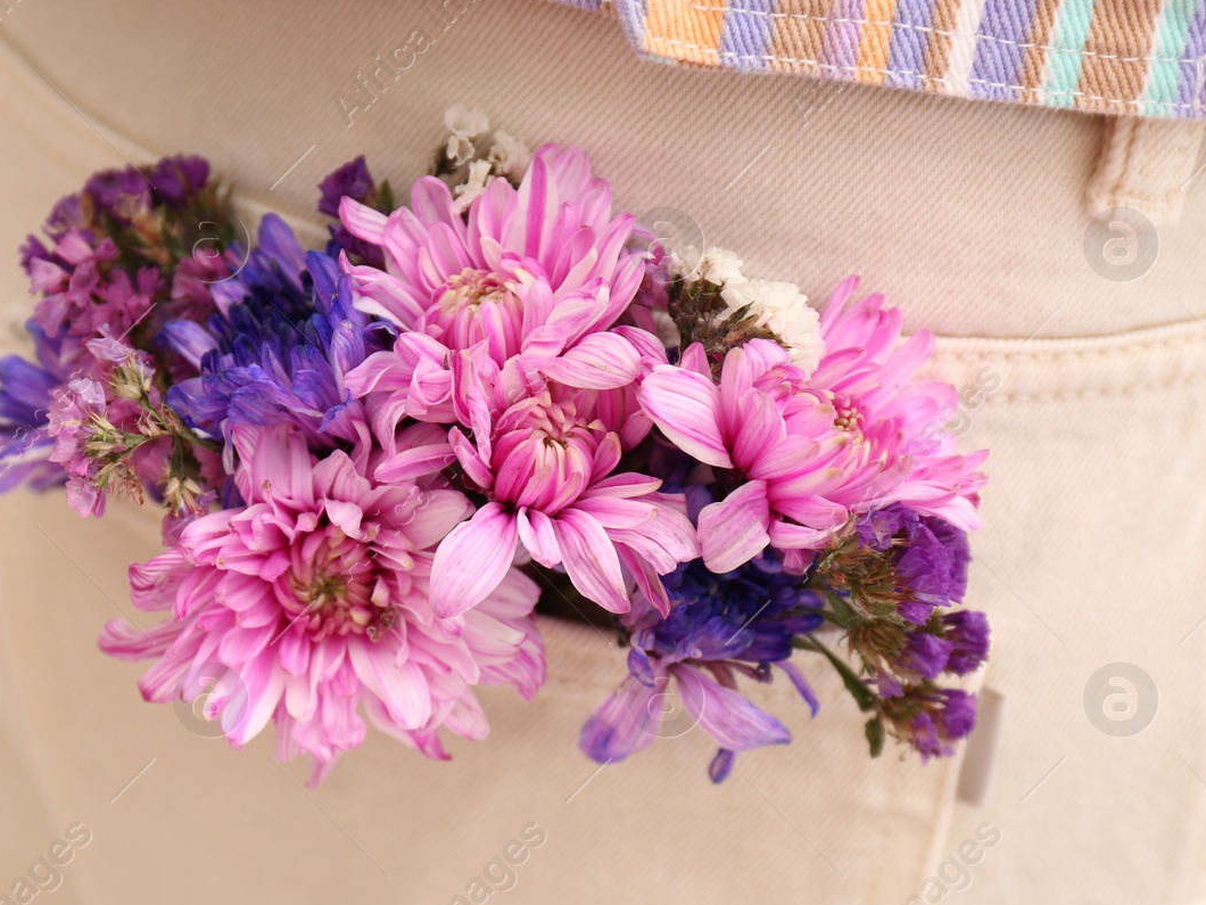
Give the depth of the belt loop relative to the camera.
1. 503 millimetres
2. 108 millimetres
3. 1082 millimetres
4. 233 millimetres
4
the camera and the pink chrysanthemum at pixel (325, 609) more than 370 millimetres apart?
1. No
2. Yes
1
Say which is nearer to the lens: the white flower at pixel (763, 303) or the spot at pixel (529, 799).
1. the spot at pixel (529, 799)
2. the white flower at pixel (763, 303)
2
